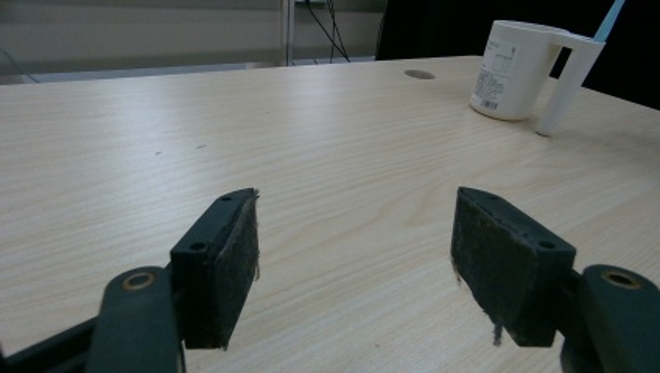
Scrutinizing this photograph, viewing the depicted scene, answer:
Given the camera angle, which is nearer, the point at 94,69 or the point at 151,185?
the point at 151,185

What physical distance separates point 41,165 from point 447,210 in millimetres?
290

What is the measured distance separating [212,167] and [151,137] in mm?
73

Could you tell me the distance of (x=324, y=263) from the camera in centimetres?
18.9

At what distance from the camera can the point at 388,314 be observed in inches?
6.50

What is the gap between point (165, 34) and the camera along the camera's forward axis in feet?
4.478

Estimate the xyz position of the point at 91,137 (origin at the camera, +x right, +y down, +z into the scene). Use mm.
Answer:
(-196, -40, 275)

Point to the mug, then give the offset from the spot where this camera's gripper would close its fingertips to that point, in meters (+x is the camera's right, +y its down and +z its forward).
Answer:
(514, 70), offset (0.187, -0.132, 0.245)

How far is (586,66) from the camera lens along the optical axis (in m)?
0.320

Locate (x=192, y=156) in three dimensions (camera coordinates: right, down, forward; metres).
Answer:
(-0.109, -0.024, 0.266)

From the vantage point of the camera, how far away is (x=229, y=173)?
0.252 m

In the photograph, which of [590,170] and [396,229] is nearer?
[396,229]

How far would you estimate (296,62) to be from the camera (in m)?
1.729

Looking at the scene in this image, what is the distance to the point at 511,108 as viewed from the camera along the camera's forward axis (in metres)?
0.383

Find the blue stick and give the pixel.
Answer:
[610, 17]

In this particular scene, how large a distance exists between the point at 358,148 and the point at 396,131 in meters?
0.060

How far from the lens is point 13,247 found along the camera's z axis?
175 millimetres

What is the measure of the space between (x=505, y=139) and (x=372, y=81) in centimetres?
19.7

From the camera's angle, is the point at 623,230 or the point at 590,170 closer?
the point at 623,230
